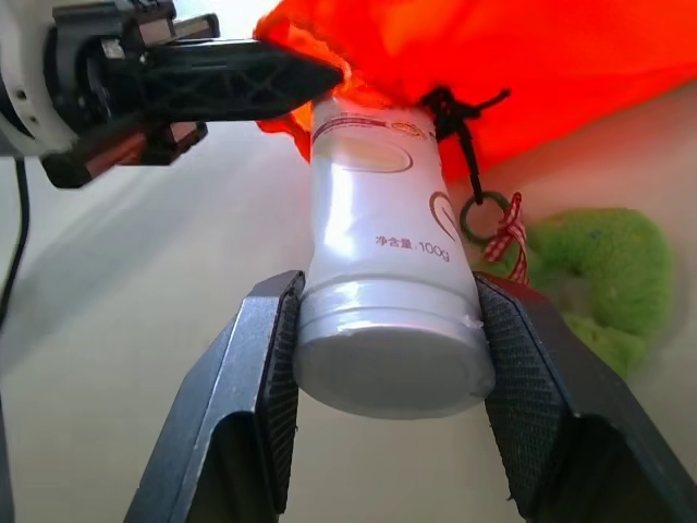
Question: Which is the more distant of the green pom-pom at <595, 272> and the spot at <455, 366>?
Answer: the green pom-pom at <595, 272>

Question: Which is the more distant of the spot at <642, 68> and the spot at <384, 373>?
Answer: the spot at <642, 68>

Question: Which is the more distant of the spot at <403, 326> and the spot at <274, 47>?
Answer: the spot at <274, 47>

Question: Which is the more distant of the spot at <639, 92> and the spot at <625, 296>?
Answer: the spot at <639, 92>

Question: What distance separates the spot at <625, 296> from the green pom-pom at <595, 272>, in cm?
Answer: roughly 1.3 cm

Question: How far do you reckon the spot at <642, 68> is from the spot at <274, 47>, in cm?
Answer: roughly 14.4 cm

